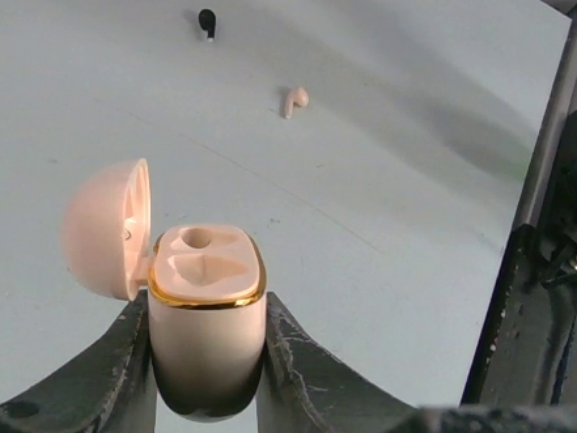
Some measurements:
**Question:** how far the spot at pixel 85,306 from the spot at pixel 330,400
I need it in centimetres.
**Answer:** 31.0 cm

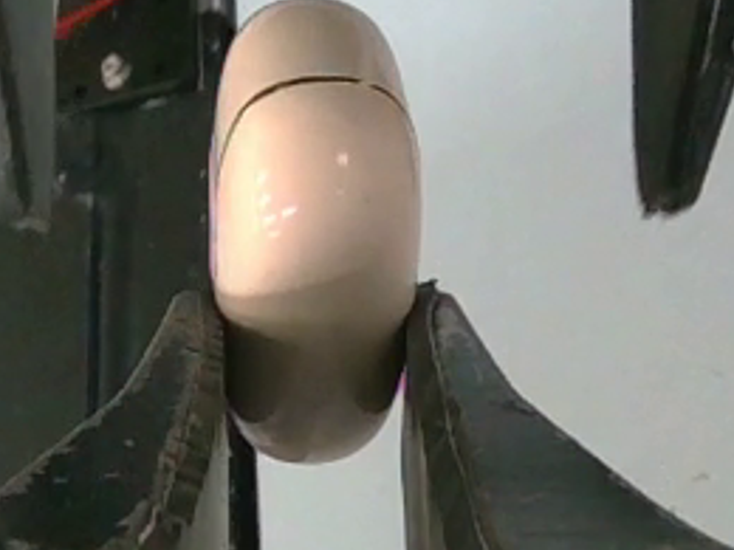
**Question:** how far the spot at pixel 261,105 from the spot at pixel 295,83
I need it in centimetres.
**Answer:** 0.4 cm

